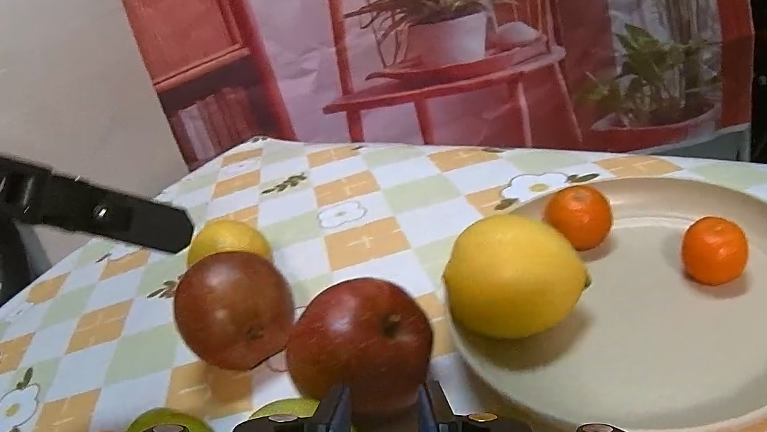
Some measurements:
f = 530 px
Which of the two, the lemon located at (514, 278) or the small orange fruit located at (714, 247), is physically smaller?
The small orange fruit

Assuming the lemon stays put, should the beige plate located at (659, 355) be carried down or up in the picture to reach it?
Up

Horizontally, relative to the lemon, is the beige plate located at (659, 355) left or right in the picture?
Right

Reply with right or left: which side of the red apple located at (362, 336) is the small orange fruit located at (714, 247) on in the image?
Right

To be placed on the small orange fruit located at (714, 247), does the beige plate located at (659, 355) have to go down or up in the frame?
Up

